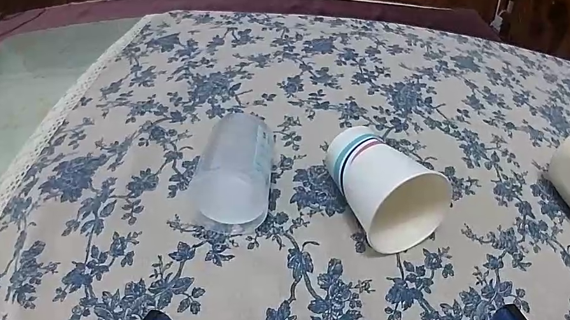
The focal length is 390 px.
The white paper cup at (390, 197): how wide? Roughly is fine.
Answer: Around 6 centimetres.
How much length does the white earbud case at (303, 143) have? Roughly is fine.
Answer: Not in the image.
